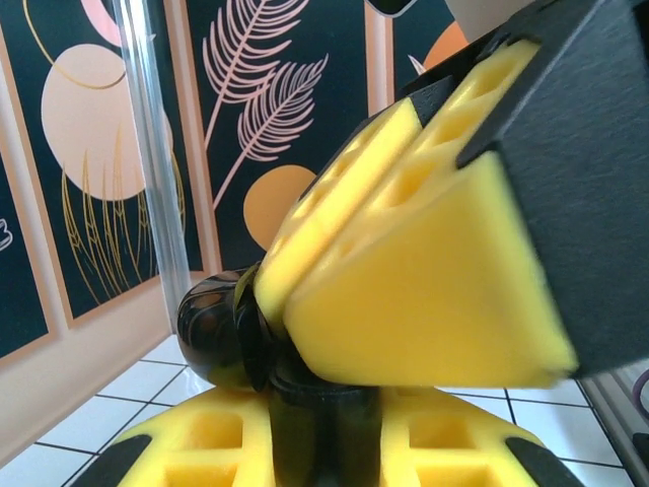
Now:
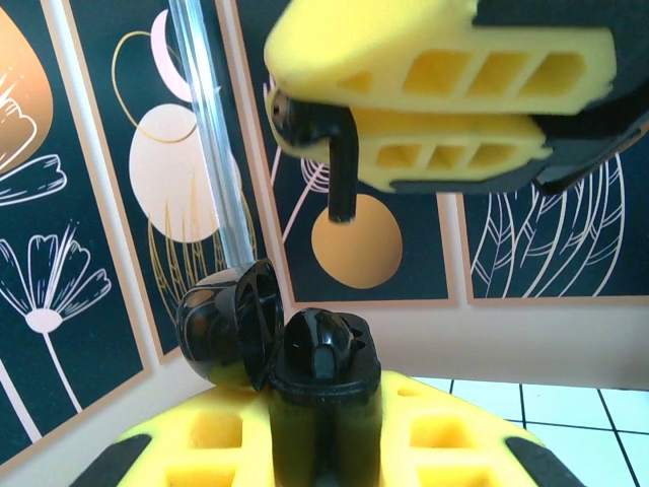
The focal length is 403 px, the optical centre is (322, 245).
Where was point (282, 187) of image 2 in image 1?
[216, 151]
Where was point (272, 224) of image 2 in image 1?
[203, 189]
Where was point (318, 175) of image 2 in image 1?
[255, 142]
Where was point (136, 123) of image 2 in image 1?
[52, 60]
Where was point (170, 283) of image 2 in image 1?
[86, 242]
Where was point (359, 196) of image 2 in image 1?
[295, 167]
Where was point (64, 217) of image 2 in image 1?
out of view
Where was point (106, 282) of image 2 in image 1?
[7, 234]
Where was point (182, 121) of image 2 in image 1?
[108, 66]
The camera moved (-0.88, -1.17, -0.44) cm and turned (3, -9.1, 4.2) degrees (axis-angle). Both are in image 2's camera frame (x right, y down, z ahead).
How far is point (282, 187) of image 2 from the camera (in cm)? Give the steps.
Same point in image 1: (216, 151)
Lens distortion: small
With the camera's turn undone = (216, 151) rotated by (-3, 9.1, -4.2) degrees = (277, 181)
Disparity in y = 181 - 187 = -6 px, too small to triangulate
Estimated depth ≈ 77.9 cm
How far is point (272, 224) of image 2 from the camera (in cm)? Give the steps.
Same point in image 1: (203, 189)
Lens distortion: small
With the camera's turn undone = (203, 189) rotated by (-3, 9.1, -4.2) degrees = (268, 218)
Disparity in y = 218 - 224 = -6 px, too small to triangulate
Estimated depth ≈ 80.9 cm
